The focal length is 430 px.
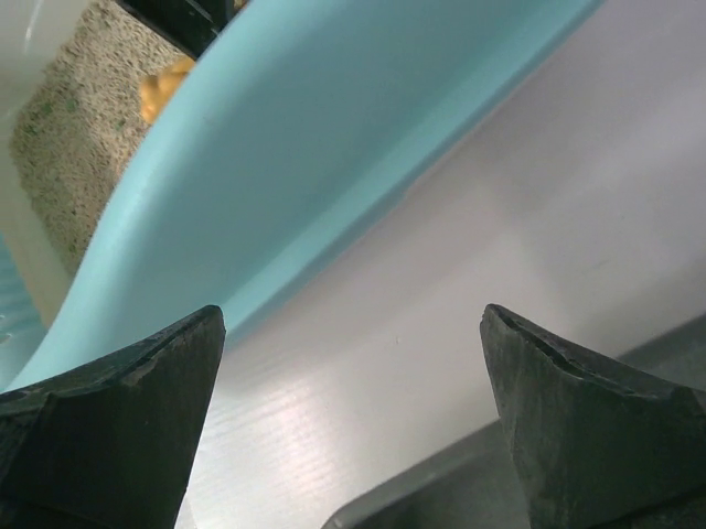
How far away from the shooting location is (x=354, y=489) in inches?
10.16

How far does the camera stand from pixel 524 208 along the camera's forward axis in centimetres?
23.3

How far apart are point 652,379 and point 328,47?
11.5 centimetres

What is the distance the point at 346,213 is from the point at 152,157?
0.243 feet

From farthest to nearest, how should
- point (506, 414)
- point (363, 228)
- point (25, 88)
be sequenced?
point (25, 88), point (363, 228), point (506, 414)

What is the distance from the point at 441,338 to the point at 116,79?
1.039 feet

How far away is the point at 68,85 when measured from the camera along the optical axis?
359 mm

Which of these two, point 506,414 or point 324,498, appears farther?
point 324,498

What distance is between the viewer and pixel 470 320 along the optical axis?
0.787 ft

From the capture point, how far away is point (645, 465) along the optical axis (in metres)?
0.066

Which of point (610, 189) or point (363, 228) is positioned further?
point (610, 189)

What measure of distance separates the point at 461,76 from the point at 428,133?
0.023 metres

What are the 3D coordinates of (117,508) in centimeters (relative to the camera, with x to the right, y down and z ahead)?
(-4.6, 4.7, 8.2)

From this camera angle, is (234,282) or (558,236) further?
(558,236)

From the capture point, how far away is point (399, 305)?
0.255 meters

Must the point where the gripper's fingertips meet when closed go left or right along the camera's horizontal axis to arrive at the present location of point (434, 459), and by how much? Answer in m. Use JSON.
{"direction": "right", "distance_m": 0.036}

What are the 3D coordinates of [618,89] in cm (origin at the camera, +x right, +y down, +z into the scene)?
(13.5, -9.0, 21.9)

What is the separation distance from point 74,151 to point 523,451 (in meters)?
0.392

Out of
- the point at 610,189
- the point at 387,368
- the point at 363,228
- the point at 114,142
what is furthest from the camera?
the point at 114,142

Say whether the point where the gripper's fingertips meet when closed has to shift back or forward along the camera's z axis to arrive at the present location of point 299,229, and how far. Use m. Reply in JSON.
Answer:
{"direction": "forward", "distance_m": 0.028}

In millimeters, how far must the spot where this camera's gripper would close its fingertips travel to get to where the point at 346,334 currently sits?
119

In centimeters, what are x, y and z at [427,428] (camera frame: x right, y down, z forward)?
(4.0, 9.3, 24.5)

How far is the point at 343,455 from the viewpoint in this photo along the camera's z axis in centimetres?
26.2

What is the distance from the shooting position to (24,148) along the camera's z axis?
37.7 cm

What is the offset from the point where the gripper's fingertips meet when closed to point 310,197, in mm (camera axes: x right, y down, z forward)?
(-16, -43, 18)

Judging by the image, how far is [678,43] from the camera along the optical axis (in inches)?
8.28
